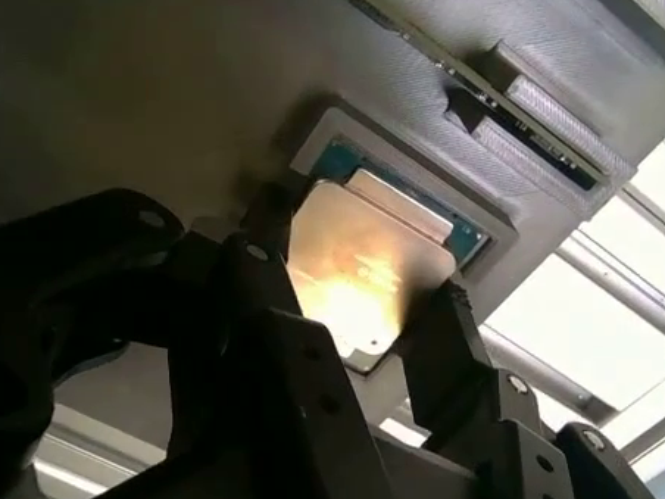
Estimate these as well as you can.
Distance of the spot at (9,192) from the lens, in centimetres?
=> 15.3 cm
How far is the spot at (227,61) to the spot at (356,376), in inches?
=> 3.6 in
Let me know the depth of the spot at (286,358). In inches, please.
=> 3.3 in
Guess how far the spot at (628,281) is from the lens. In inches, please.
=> 6.9 in
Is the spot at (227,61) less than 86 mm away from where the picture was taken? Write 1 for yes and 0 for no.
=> 0
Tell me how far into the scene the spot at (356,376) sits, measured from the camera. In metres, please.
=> 0.166 m
